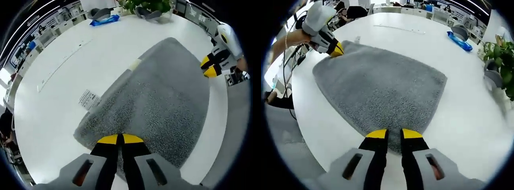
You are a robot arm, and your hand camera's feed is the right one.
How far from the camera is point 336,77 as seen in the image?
0.550 feet

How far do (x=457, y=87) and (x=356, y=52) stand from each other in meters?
0.290

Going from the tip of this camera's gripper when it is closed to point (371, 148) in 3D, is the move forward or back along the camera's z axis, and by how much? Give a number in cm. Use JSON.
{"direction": "back", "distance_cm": 6.4}

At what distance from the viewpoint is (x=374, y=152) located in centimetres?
5.8

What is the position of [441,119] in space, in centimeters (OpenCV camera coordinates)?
(9.2, 5.0, 13.0)

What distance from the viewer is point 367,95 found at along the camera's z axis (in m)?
0.146

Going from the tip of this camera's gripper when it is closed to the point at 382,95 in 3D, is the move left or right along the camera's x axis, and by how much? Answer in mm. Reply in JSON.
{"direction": "left", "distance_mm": 27}

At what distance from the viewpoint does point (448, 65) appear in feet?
0.645

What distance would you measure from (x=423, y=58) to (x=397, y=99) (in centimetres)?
14.9

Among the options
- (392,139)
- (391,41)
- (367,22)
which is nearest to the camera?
(392,139)

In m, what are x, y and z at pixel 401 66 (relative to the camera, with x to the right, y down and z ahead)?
(0.020, -0.058, 0.175)

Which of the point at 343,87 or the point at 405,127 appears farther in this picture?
the point at 343,87

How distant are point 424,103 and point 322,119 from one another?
215 mm

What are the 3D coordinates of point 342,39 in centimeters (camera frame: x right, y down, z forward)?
(-24.9, -27.0, 30.6)

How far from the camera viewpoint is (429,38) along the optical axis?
0.908 feet

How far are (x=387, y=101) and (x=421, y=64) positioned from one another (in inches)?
4.53

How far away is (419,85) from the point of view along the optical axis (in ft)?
0.495

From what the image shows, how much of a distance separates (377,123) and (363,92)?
62 mm

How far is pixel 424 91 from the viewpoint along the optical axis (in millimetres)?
145

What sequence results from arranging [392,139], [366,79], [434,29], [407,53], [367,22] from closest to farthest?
[392,139] < [366,79] < [407,53] < [434,29] < [367,22]

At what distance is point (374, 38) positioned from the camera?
0.269 meters

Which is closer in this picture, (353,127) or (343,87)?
(353,127)

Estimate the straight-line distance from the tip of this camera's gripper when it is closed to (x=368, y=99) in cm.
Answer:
6.9

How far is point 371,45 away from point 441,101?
0.260 metres

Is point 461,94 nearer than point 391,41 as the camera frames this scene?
Yes

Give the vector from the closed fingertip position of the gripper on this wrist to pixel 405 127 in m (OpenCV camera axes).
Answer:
(0.009, -0.002, -0.010)

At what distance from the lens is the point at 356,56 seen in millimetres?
199
